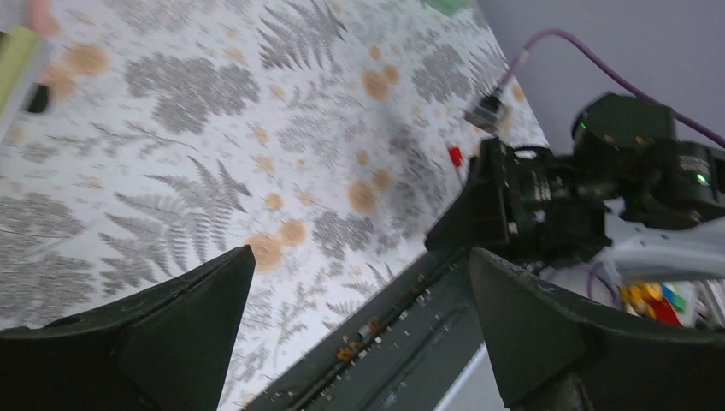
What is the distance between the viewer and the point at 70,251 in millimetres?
293

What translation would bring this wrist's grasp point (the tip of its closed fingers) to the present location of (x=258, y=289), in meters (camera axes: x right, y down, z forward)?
(-0.104, 0.062, 0.220)

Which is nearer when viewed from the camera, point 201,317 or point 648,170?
point 201,317

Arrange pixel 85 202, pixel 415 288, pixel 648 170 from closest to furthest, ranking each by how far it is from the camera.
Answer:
pixel 85 202 < pixel 648 170 < pixel 415 288

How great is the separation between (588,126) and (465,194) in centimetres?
11.8

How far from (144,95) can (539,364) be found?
393 mm

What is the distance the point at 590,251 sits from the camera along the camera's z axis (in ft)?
1.55

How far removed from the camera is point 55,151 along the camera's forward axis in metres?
0.30

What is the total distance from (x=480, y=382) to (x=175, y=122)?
494mm

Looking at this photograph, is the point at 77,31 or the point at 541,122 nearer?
the point at 77,31

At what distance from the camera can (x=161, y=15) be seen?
37.6 cm

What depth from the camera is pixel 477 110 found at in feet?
1.32

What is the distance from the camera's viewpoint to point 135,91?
13.65 inches

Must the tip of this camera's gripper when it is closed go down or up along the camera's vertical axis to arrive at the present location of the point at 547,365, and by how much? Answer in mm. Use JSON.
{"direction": "down", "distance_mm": 18}

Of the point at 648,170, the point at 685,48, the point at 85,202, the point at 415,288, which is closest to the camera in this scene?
the point at 85,202

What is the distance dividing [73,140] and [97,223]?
0.07 metres

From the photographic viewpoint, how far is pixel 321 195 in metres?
0.43

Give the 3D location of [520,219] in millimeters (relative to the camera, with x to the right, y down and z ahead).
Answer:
(156, 10, 366)

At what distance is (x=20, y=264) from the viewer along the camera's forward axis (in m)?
0.28

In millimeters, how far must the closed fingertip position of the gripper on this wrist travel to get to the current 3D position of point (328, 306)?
275

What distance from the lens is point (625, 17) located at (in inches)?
23.96

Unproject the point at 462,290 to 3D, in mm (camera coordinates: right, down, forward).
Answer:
(140, 116, 525)

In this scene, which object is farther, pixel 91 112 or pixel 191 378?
pixel 91 112

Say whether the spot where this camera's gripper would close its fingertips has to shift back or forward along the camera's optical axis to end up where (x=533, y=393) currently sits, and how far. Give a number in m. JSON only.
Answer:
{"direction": "back", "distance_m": 0.057}

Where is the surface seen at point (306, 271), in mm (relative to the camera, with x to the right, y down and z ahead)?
(-63, 68, 403)

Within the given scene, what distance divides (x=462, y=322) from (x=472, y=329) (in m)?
0.02

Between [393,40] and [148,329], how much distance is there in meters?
0.57
